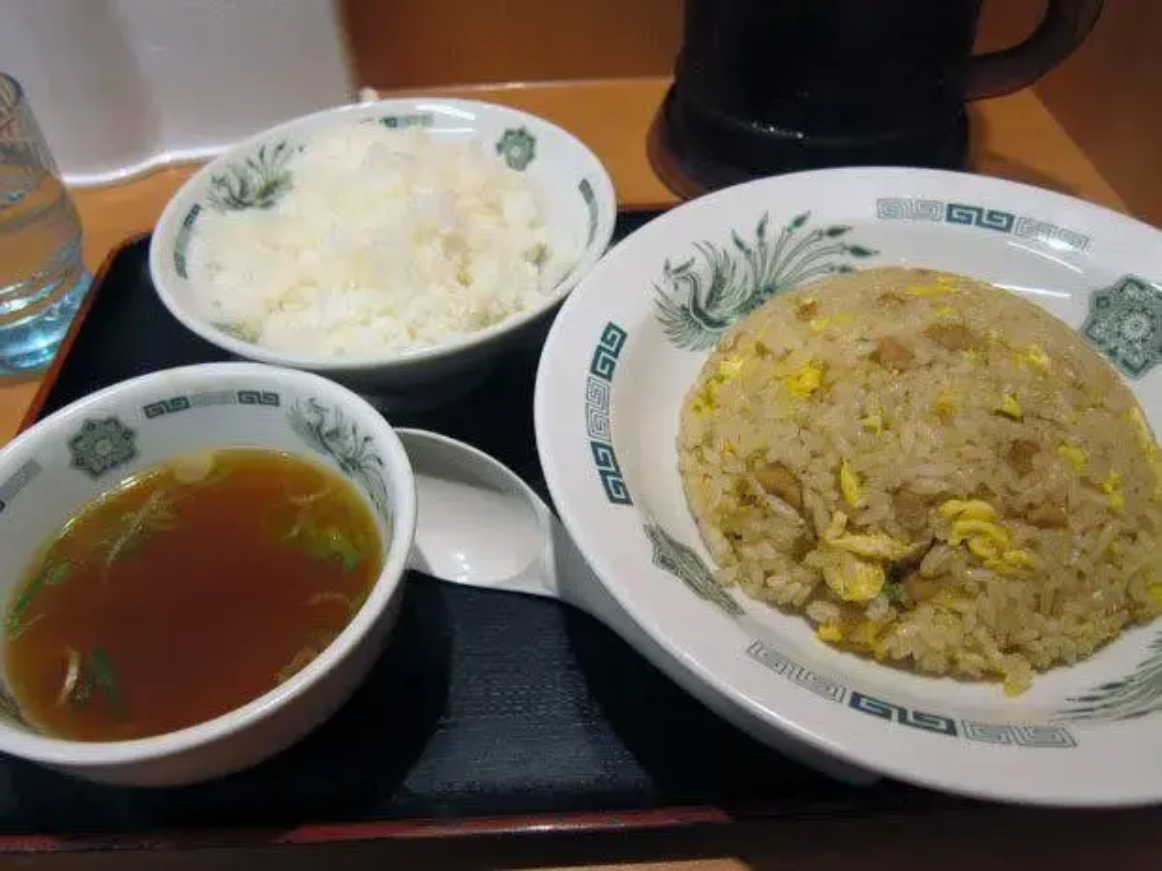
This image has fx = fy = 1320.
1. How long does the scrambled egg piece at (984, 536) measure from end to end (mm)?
roughly 25 millimeters
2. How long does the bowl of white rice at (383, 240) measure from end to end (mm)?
roughly 147 millimeters
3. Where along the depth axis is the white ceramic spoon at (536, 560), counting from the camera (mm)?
roughly 347 millimeters
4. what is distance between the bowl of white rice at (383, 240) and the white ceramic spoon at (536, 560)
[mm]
roughly 117 millimeters
